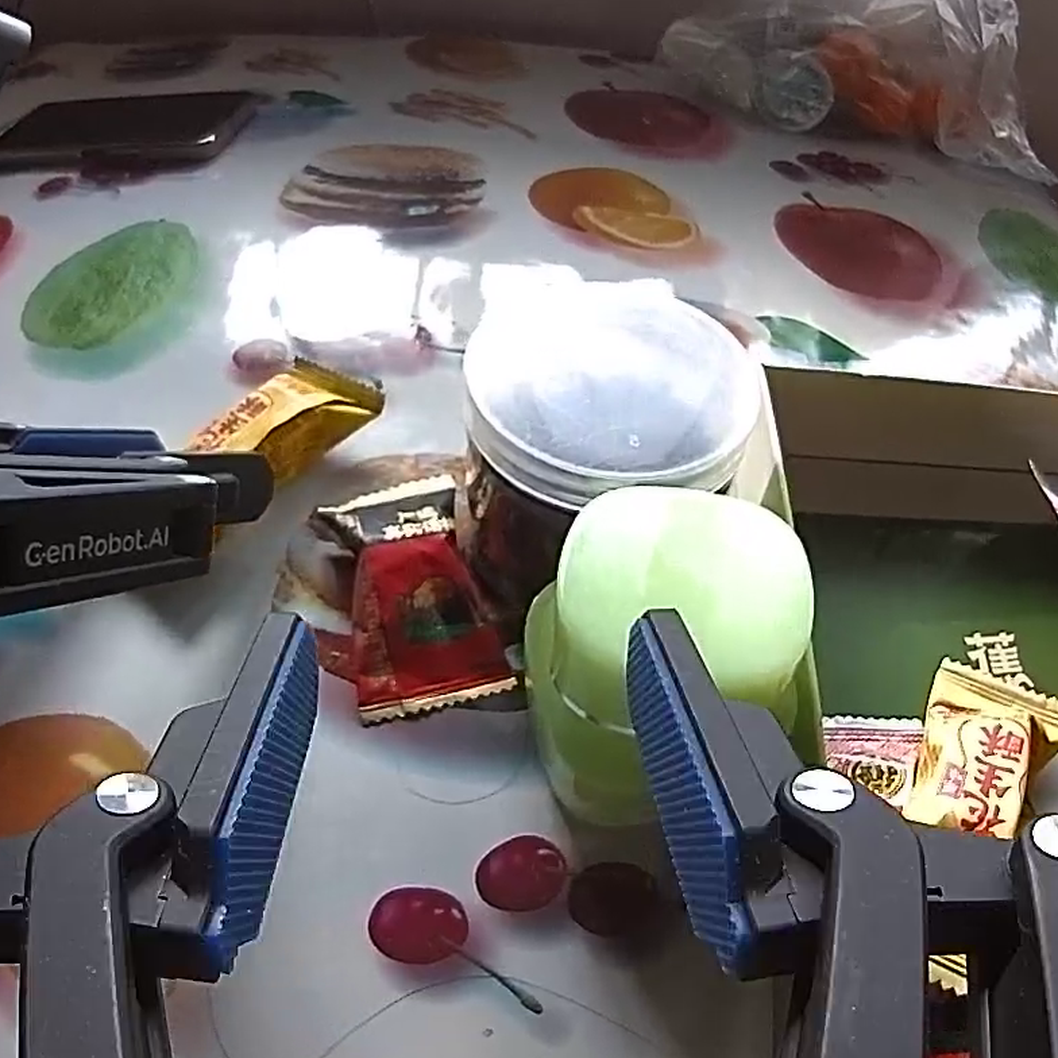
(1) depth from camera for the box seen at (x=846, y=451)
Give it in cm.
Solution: 23.7 centimetres
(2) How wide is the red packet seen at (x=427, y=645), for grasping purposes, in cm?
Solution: 3.2 centimetres
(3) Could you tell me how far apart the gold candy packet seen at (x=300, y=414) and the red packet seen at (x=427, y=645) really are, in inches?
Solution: 3.1 inches
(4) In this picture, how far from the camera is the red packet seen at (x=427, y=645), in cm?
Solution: 19.7 centimetres
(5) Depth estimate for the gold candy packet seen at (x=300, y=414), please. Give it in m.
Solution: 0.237 metres
